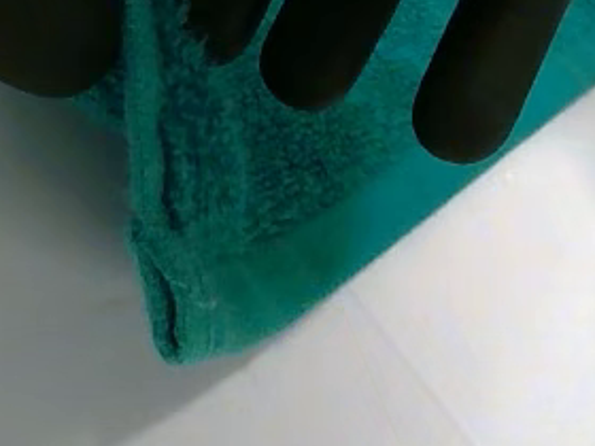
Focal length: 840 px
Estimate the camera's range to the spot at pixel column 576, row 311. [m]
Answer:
0.224 meters
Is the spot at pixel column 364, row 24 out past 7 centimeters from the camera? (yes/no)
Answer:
yes
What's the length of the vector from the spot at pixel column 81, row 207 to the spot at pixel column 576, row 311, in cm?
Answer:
13.6 centimeters
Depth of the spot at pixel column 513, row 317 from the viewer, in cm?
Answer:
20.8 centimeters
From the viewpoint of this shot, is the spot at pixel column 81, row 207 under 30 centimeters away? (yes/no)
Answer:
yes
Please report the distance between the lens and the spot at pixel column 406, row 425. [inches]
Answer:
6.8 inches
